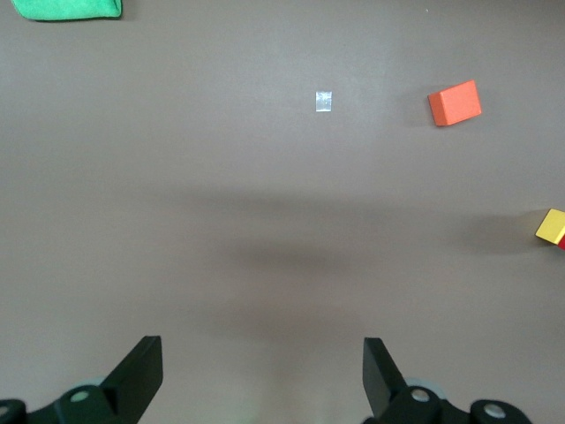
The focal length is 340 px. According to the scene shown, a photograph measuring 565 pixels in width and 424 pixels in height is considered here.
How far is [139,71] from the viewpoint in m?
0.537

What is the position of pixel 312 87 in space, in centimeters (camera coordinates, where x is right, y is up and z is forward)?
(4.2, 19.8, 53.0)

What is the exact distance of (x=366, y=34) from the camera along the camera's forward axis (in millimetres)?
507

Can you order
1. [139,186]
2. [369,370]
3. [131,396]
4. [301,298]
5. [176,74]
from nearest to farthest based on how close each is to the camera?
[131,396] → [369,370] → [176,74] → [139,186] → [301,298]

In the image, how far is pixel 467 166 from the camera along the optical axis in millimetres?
549

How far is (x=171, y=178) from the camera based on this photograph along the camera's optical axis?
1.904 ft

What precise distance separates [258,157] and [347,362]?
42.2cm

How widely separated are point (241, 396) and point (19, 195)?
56.4 centimetres

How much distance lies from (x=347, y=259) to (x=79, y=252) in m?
0.490

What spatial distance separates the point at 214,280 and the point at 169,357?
19.7 centimetres

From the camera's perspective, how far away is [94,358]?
2.256 feet

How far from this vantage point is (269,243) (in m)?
0.602

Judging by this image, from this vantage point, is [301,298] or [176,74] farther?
[301,298]

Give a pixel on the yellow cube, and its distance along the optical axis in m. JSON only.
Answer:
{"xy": [552, 227], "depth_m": 0.549}

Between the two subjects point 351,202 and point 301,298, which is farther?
point 301,298

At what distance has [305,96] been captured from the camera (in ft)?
1.750

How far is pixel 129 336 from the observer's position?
0.668m

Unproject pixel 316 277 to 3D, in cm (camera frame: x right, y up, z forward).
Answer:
(5.6, -11.1, 61.4)
